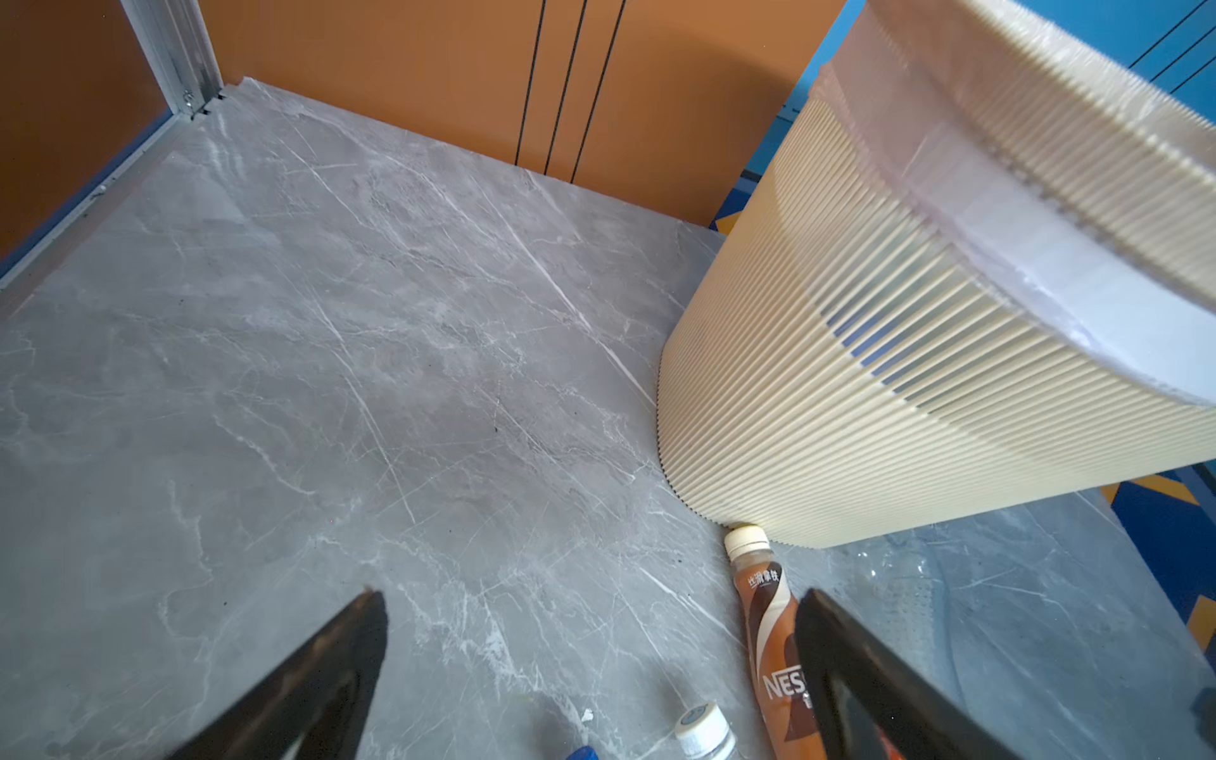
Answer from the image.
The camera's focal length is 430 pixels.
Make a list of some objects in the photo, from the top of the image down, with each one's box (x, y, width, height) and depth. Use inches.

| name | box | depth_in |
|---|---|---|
| cream ribbed bin | [658, 0, 558, 547] | 5.9 |
| brown Nestle bottle | [724, 526, 102, 234] | 11.7 |
| clear plastic bottle | [844, 531, 121, 178] | 15.0 |

